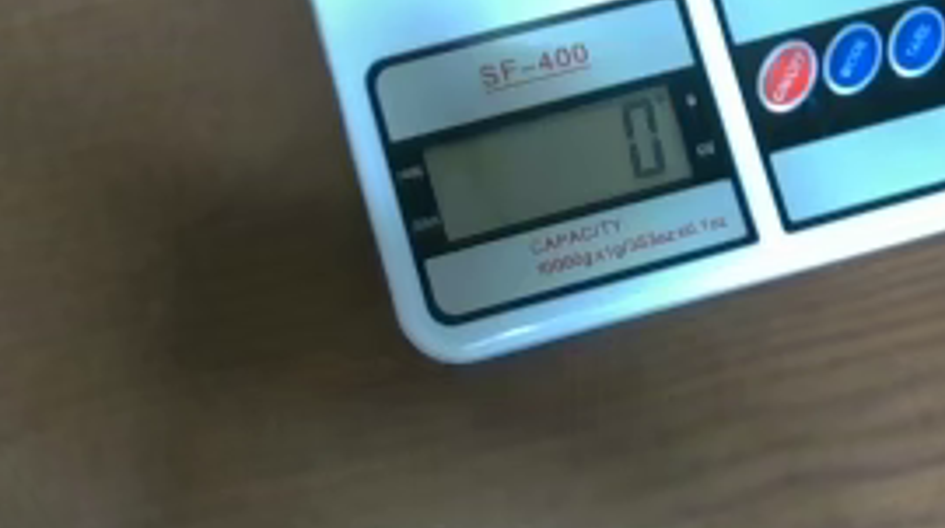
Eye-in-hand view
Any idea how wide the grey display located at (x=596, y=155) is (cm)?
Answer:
1.9 centimeters.
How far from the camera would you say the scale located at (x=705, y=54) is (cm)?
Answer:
23.1 centimeters.
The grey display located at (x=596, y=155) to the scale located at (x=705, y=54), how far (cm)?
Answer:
3.1 centimeters.
